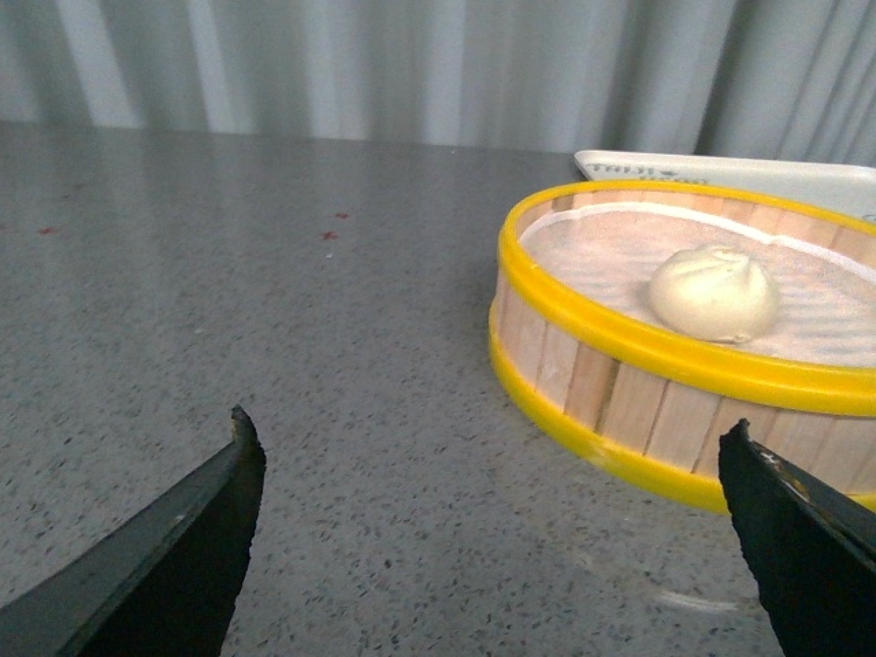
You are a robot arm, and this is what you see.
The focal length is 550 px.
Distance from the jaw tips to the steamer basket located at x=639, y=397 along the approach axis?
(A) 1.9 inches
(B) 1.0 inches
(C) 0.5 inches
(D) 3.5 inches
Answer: D
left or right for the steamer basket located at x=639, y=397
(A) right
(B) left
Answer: A
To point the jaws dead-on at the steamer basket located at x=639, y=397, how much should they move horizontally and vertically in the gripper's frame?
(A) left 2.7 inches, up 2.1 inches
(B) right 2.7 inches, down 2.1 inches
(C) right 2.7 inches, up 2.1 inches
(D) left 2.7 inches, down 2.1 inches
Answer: B
